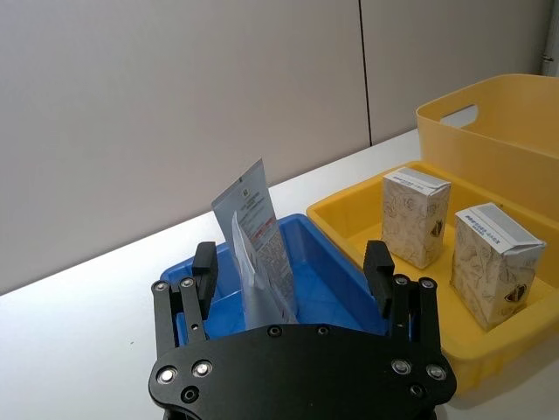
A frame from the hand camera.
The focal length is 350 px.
Which lies at the greater depth: pixel 223,33 or pixel 492,347?
a: pixel 492,347
b: pixel 223,33
b
Which lies at the greater depth: pixel 504,311 or pixel 221,331?
a: pixel 221,331
b: pixel 504,311
a
Which lies at the greater depth: pixel 486,303 or pixel 272,17?
a: pixel 486,303
b: pixel 272,17
b
How distant is pixel 504,311 from pixel 221,331?
a: 60 centimetres
b: 131 centimetres
c: 289 centimetres
d: 27 centimetres
d
What's the distance from my viewpoint to pixel 509,120?
a: 76 centimetres
b: 53 centimetres
c: 109 centimetres
d: 156 centimetres
b
